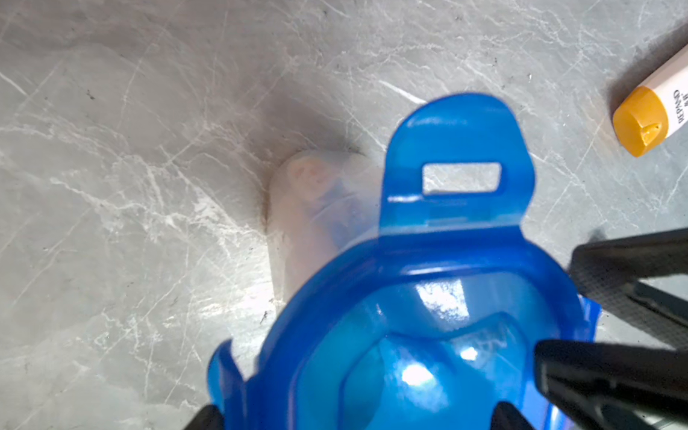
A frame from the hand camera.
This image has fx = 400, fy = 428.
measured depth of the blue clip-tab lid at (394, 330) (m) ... 0.084
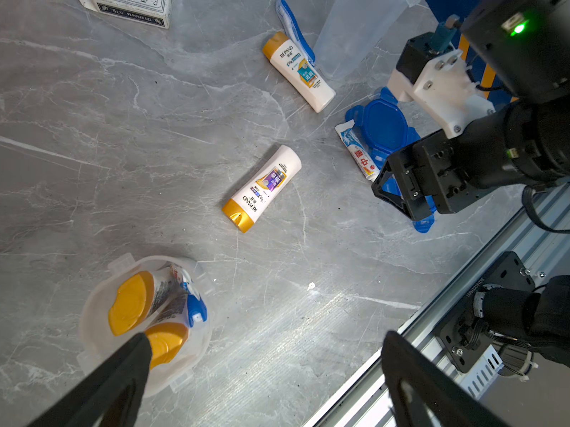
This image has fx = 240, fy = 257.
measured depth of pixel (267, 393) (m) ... 0.295
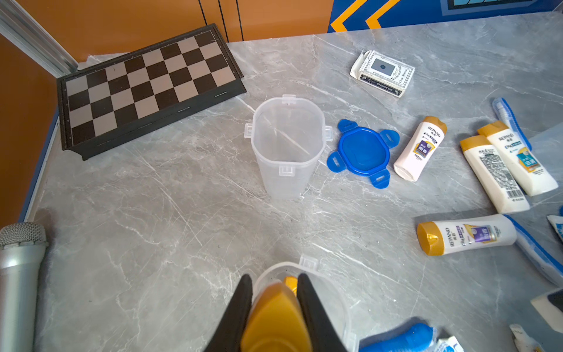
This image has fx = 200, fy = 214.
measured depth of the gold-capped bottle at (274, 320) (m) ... 0.066
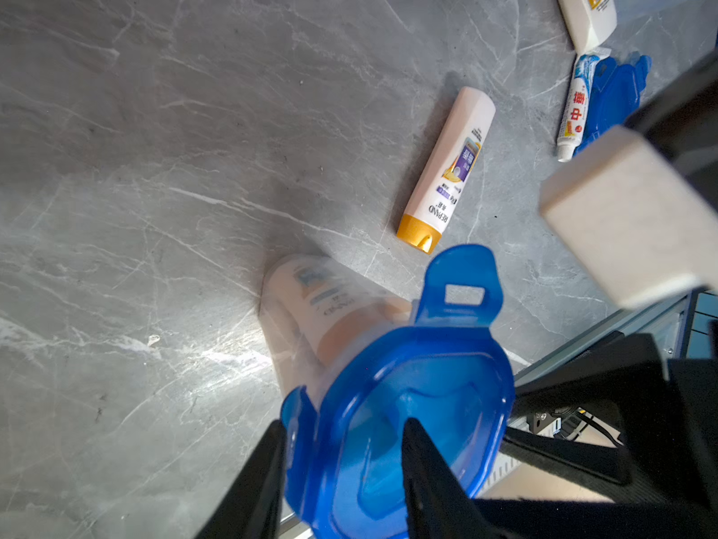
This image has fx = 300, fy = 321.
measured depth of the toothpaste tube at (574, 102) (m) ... 0.299
